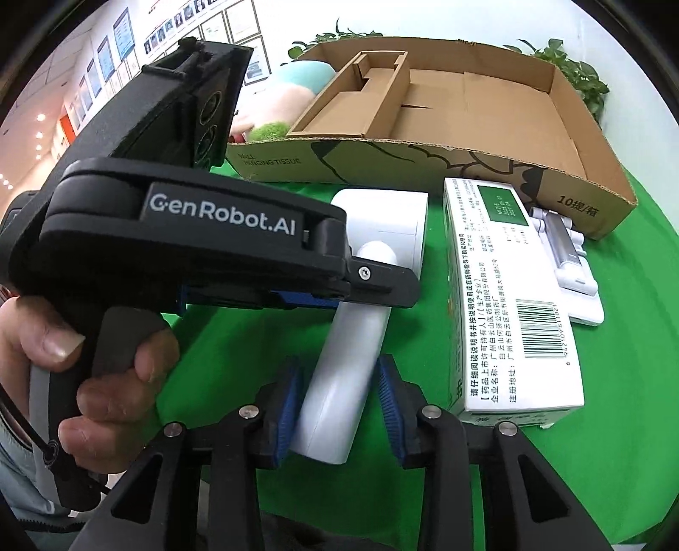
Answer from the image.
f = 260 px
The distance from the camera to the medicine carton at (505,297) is 11.0 centimeters.
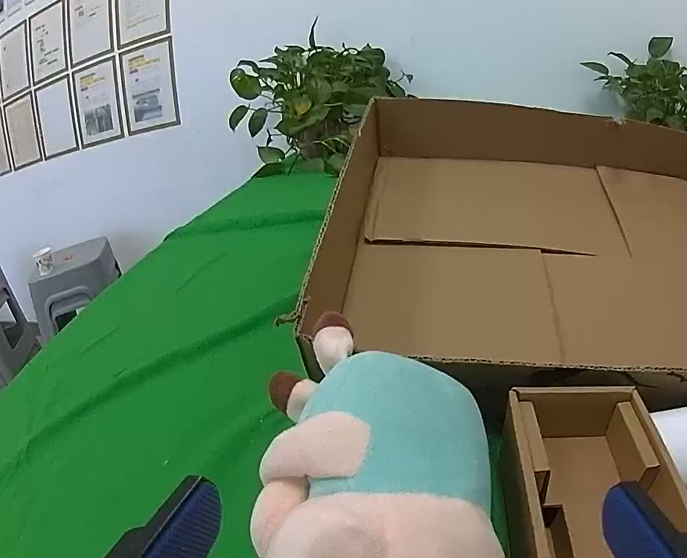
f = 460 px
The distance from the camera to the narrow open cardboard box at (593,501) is 18.1 centimeters.
